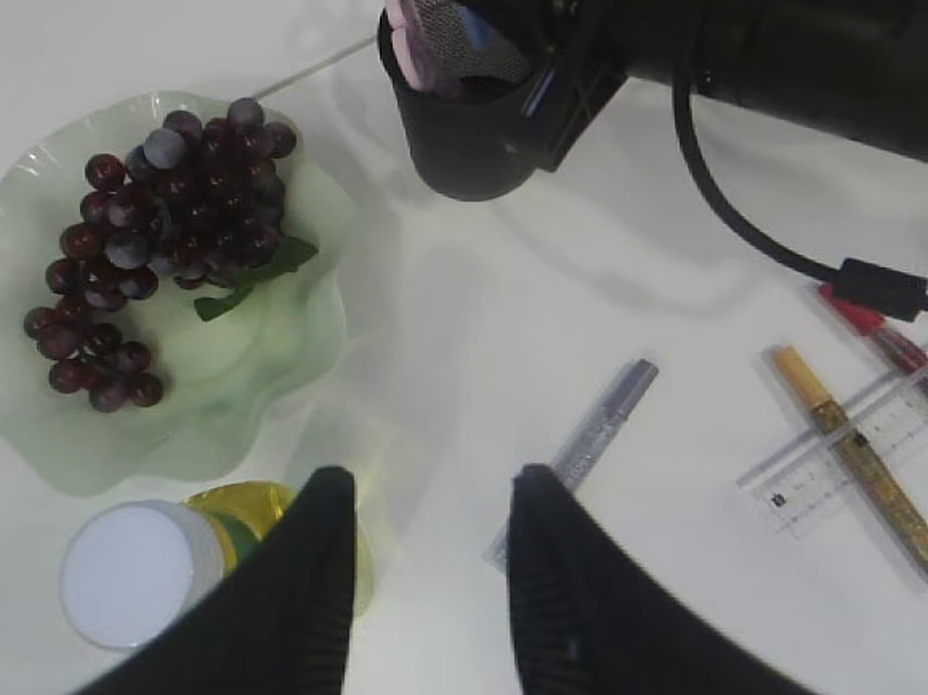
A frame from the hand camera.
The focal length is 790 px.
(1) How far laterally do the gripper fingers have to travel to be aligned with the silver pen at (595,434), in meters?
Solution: 0.087m to the right
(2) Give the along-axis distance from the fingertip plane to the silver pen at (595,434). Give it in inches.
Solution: 9.9in
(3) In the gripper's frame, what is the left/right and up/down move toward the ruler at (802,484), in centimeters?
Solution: 18.5cm to the right and 14.6cm down
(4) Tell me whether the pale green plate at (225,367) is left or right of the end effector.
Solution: left
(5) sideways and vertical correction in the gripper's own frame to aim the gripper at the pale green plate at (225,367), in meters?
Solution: 0.112m to the left and 0.116m down
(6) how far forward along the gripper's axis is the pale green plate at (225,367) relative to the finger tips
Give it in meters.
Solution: 0.301m
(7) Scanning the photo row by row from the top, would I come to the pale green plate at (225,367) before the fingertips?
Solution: yes
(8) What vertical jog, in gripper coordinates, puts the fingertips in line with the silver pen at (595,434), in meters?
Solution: 0.130m down
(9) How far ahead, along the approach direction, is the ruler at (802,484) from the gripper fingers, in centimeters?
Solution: 23.3cm
